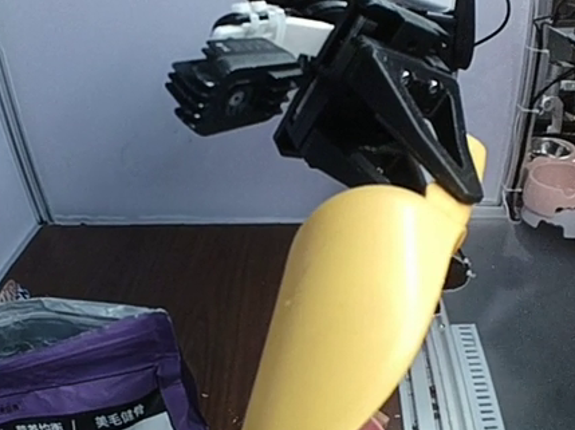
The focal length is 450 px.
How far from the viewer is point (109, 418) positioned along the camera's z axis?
24.5 cm

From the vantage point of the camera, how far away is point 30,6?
69.4 cm

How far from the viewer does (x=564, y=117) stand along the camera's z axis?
1150 mm

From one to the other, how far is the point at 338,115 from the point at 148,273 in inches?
24.08

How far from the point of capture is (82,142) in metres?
0.848

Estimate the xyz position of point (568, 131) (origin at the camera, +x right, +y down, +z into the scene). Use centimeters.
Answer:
(85.0, -25.0, 117.1)

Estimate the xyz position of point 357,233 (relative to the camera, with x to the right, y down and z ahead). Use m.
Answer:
(0.019, 0.005, 0.122)

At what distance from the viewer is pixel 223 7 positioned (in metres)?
0.705

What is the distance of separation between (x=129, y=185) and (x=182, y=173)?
0.124 metres

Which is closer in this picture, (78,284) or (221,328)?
(221,328)

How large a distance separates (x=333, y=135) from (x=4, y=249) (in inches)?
33.27

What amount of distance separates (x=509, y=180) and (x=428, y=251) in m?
0.836

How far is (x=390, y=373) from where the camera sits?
87 millimetres

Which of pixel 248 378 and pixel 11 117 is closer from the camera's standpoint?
pixel 248 378

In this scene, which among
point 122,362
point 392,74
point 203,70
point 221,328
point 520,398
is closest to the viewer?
point 203,70

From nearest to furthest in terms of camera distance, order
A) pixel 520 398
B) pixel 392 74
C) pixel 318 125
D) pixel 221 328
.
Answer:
pixel 392 74
pixel 318 125
pixel 520 398
pixel 221 328

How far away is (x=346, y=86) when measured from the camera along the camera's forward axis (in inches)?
8.19

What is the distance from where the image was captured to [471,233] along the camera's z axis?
0.802 metres

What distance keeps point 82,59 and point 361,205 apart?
0.799 meters

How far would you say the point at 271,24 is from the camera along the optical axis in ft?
0.624

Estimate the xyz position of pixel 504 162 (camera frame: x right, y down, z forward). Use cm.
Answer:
(43.5, -10.5, 83.2)

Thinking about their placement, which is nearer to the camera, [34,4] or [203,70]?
[203,70]

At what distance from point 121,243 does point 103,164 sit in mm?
176
